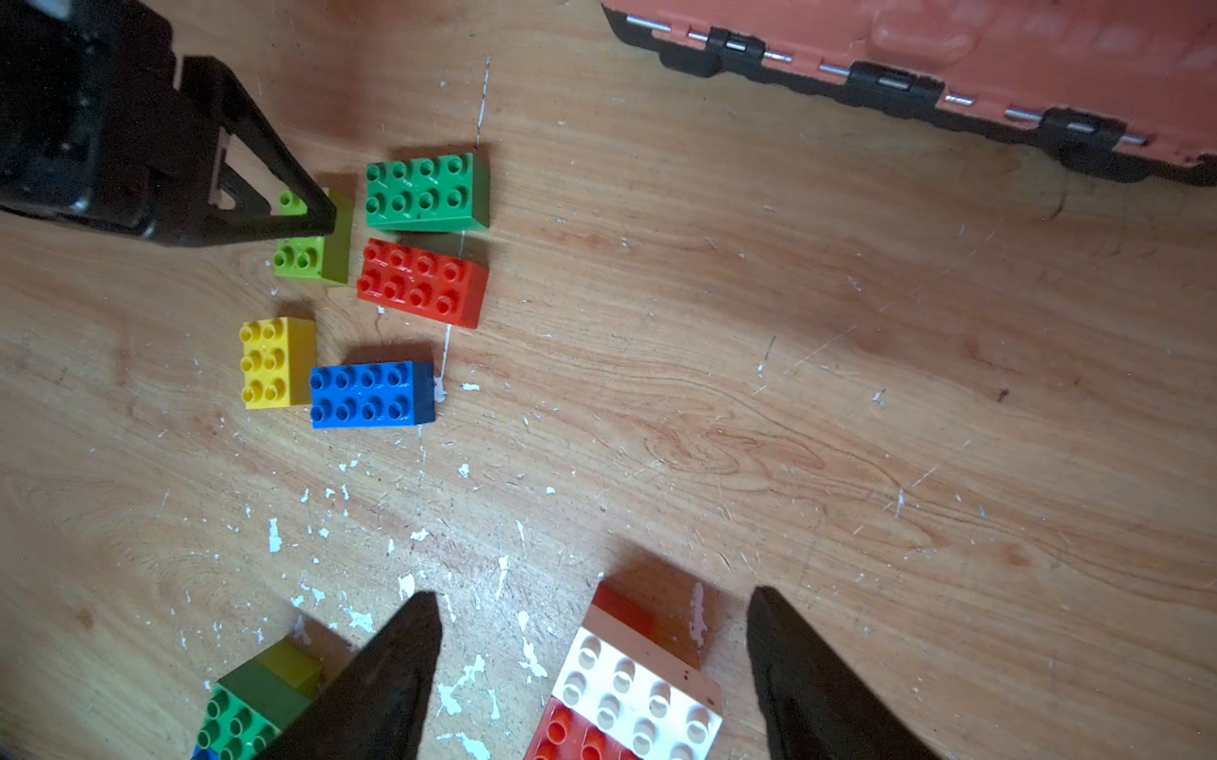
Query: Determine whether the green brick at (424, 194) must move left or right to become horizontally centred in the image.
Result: right
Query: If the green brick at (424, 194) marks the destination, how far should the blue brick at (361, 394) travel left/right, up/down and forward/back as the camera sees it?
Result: right by 39 mm, up by 98 mm and back by 11 mm
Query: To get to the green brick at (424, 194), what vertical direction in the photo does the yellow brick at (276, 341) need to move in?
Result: up
